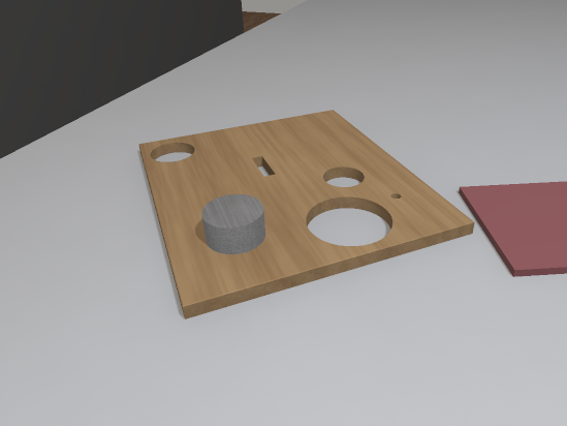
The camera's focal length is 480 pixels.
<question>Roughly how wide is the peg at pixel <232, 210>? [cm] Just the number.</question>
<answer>3.4</answer>
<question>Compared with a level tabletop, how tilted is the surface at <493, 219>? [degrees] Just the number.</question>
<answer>0</answer>
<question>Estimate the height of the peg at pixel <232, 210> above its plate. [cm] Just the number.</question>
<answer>1.7</answer>
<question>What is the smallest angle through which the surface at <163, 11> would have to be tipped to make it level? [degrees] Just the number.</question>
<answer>90</answer>
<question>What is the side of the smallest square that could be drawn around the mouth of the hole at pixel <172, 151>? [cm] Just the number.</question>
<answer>3.3</answer>
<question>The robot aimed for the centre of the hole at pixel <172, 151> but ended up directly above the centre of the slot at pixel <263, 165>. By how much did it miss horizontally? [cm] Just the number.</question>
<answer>7.5</answer>
